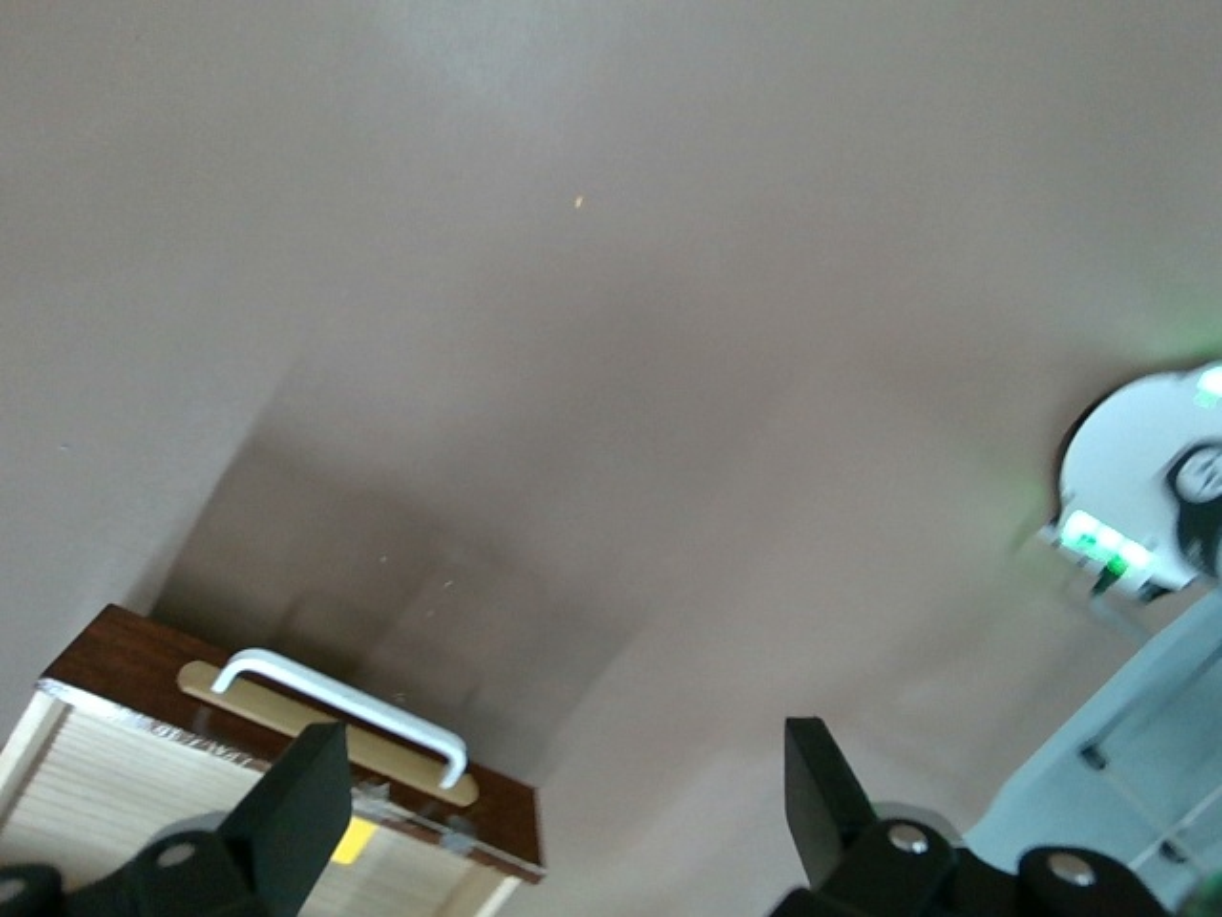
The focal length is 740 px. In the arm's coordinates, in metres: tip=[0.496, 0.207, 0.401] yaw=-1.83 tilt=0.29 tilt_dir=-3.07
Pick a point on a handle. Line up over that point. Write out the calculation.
Handle: pixel (264, 663)
Spot straight below the gripper: (538, 334)
Error right in the picture ≈ -0.176 m
Error up in the picture ≈ -0.162 m
Picture right, in the arm's axes = (cos(yaw), sin(yaw)) = (cos(-1.83), sin(-1.83)) = (-0.256, -0.967)
Picture up, in the arm's axes = (-sin(yaw), cos(yaw)) = (0.967, -0.256)
Move = error right × picture right + error up × picture up = -0.176 × (-0.256, -0.967) + (-0.162) × (0.967, -0.256) = (-0.112, 0.212) m
Goal = tip + move = (0.496, 0.207) + (-0.112, 0.212) = (0.384, 0.419) m
Distance to move = √((-0.112)² + 0.212²) = 0.240 m
Lined up before moving (within 0.02 m)? 0.240 ≥ 0.02, so no
